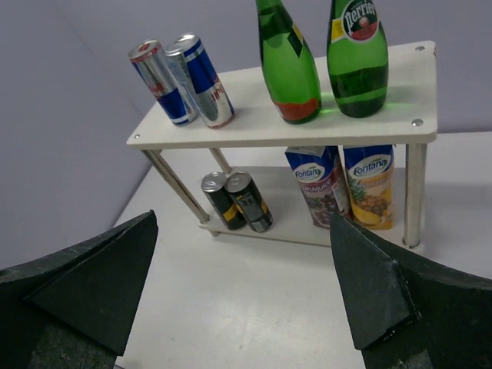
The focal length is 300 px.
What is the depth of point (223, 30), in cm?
72.6
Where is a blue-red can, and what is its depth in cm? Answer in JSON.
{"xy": [147, 58], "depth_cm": 43.4}
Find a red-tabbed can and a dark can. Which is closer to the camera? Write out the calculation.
Red-tabbed can: at (190, 65), depth ≈ 40.3 cm
Dark can: at (241, 187), depth ≈ 57.4 cm
Compare the depths: 40.3 < 57.4
Closer: red-tabbed can
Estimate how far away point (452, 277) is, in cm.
7.2
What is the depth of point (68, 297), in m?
0.080
